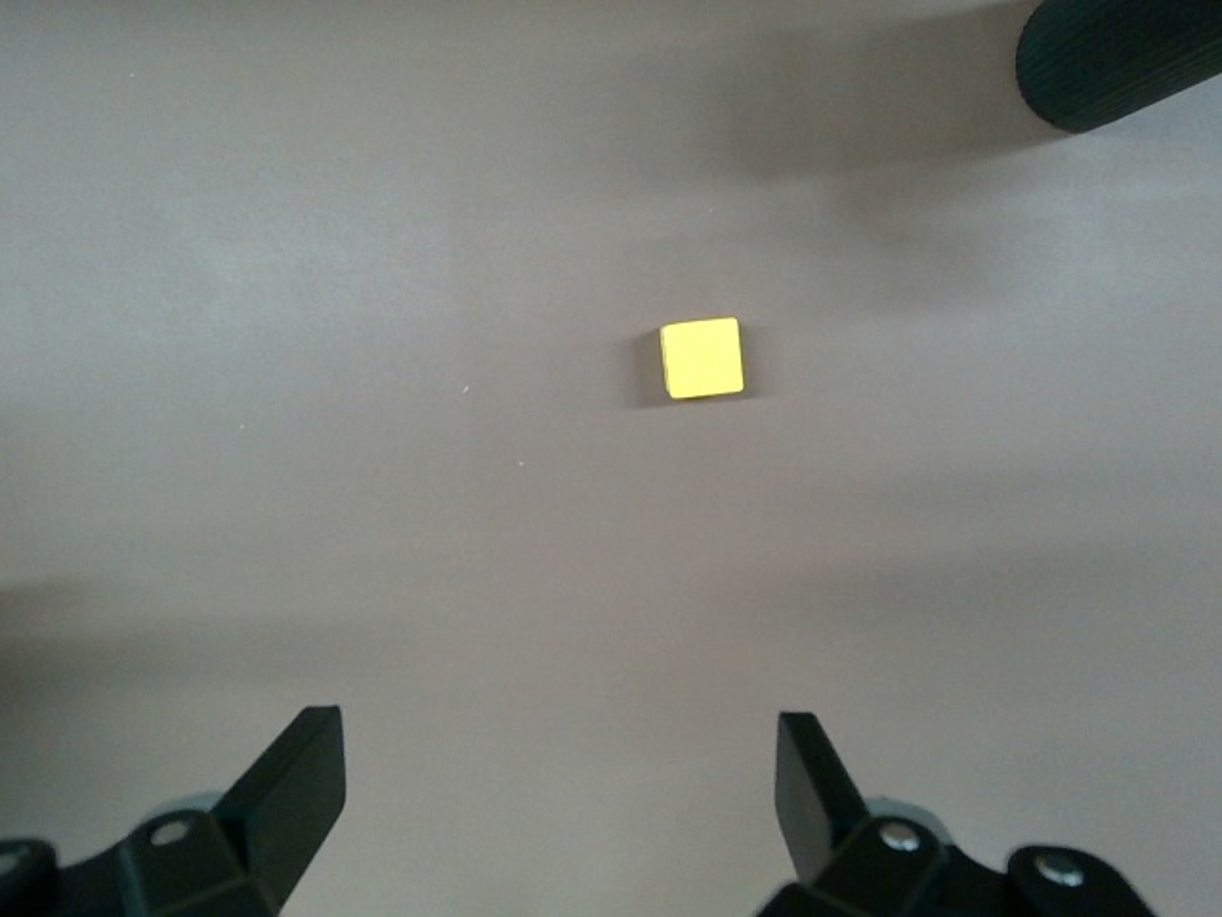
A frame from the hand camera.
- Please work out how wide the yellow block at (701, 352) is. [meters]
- about 0.051 m
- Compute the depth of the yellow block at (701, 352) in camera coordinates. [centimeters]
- about 49.2 cm
